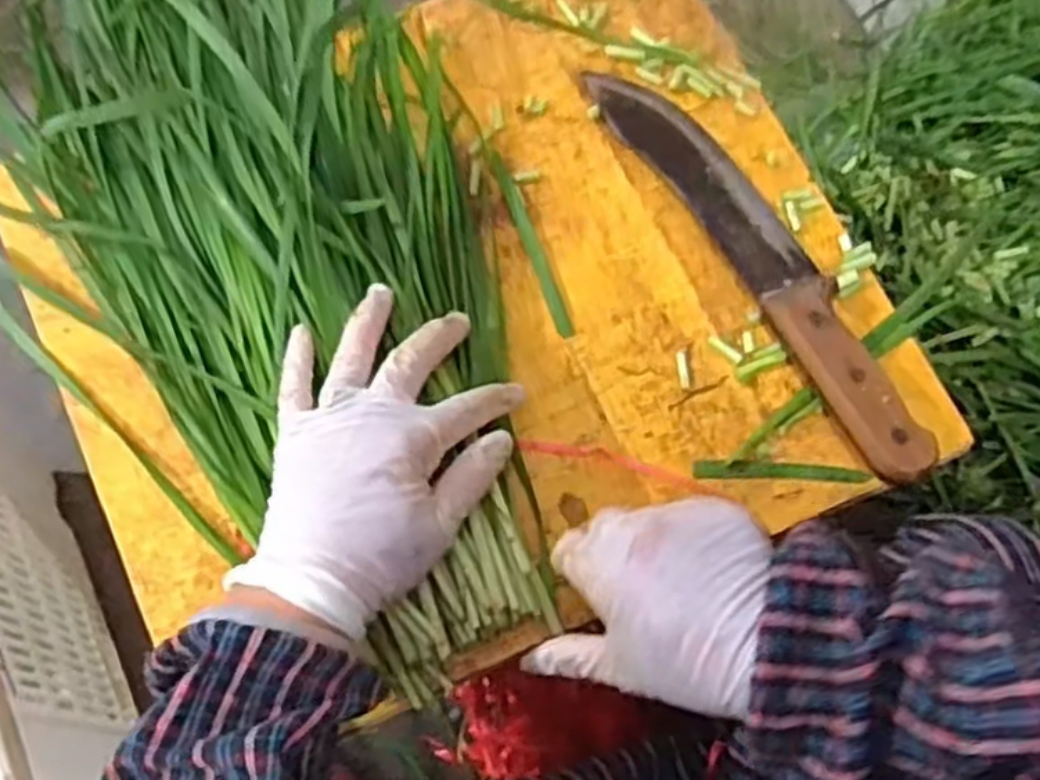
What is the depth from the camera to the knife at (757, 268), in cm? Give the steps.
Edges: (619, 78), (923, 475)
Actual span across the view: about 26.1 cm
Apparent span = sqrt((923 - 619)^2 + (475 - 78)^2) = 500 px
Focal length: about 960 px
Distance from the camera = focal length * actual span / apparent span = 960 * 26.1 / 500 = 50.1 cm
